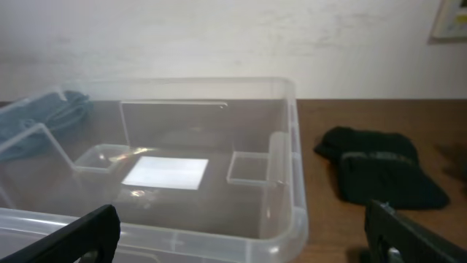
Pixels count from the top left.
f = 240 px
The gripper backs away from the container @ 176,149 by moving to the right.
Horizontally in the image, the container @ 176,149 is, relative to the black garment @ 373,156, to the left.
